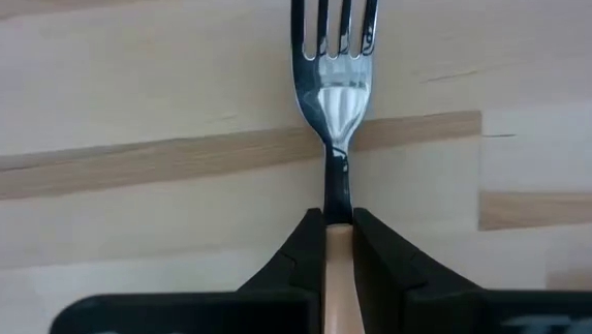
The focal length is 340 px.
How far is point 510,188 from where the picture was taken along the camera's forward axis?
4.21 inches

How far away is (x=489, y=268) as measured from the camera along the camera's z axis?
0.114 meters

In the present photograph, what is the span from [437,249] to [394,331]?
0.054 m

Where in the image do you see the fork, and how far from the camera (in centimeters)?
[334,70], 9.2 centimeters

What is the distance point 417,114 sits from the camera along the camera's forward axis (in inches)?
3.93

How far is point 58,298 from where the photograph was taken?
124 mm

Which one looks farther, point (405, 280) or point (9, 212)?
point (9, 212)

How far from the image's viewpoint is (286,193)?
0.110 meters

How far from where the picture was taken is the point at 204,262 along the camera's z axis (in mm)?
118

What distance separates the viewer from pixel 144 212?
0.373ft

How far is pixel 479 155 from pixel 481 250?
0.034m

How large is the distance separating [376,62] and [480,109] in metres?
0.036

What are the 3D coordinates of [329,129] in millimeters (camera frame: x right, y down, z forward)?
(9, -10, 94)

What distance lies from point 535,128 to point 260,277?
96mm

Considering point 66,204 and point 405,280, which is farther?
point 66,204

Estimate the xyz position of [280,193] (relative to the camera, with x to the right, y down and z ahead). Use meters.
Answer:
(-0.005, 0.009, 0.110)

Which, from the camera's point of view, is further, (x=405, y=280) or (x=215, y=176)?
(x=215, y=176)

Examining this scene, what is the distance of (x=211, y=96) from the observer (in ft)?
0.338
